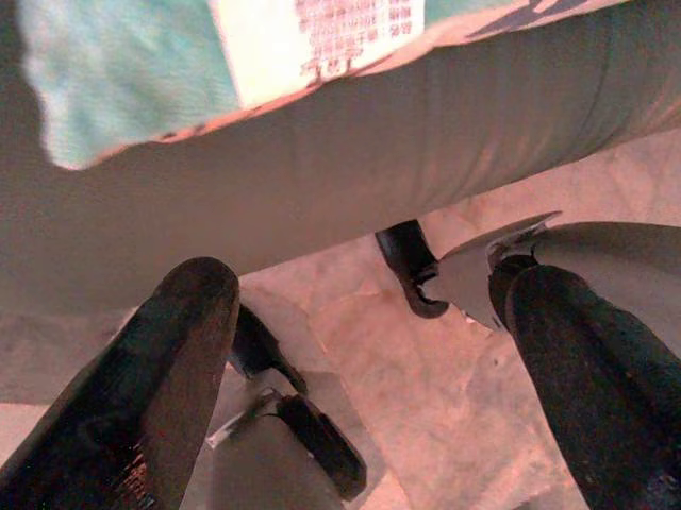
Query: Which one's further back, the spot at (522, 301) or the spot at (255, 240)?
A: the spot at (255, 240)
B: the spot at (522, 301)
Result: A
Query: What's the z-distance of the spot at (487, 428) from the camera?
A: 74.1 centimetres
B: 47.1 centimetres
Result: A
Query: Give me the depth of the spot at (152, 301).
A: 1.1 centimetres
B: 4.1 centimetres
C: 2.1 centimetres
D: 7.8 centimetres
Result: D
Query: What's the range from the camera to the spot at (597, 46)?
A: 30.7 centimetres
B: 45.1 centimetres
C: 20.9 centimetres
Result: C
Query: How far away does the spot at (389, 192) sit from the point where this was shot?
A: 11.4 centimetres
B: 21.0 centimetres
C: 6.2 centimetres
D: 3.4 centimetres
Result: B
